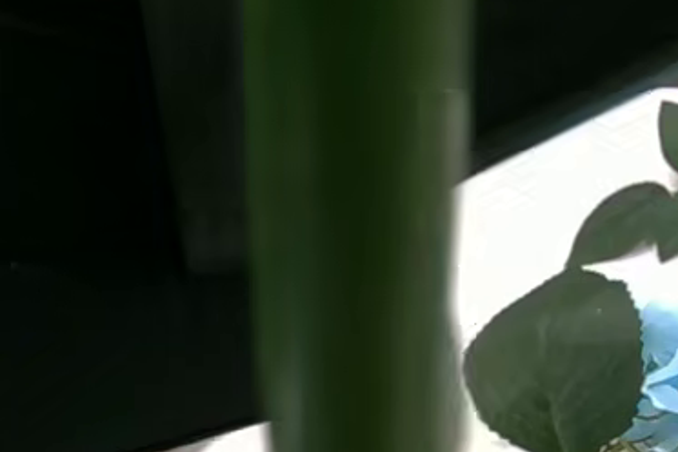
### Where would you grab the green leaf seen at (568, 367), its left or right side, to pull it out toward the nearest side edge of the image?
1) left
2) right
2

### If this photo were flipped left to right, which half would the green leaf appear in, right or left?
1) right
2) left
2

